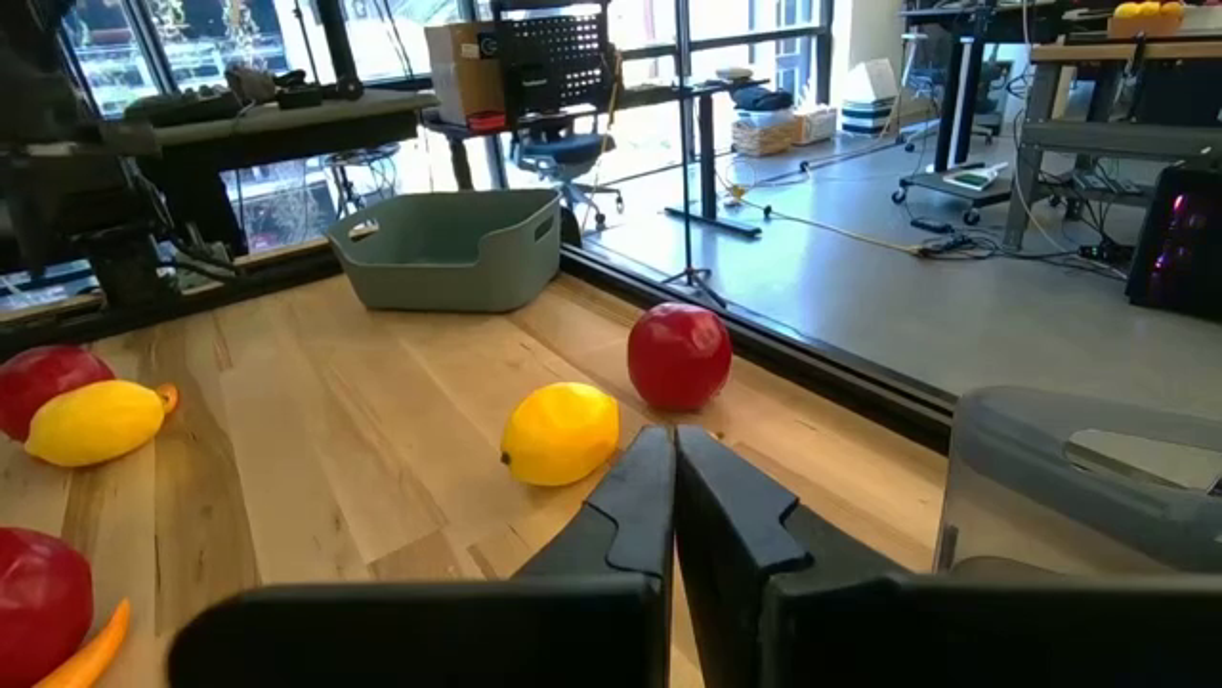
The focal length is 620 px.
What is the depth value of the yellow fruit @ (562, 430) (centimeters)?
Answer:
31.7 cm.
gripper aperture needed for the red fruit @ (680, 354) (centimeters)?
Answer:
6.2 cm.
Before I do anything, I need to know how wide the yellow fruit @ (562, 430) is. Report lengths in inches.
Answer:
2.3 in.
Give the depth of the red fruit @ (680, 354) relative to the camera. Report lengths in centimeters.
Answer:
36.8 cm.
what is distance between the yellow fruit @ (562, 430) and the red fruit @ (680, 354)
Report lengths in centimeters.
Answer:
9.1 cm.
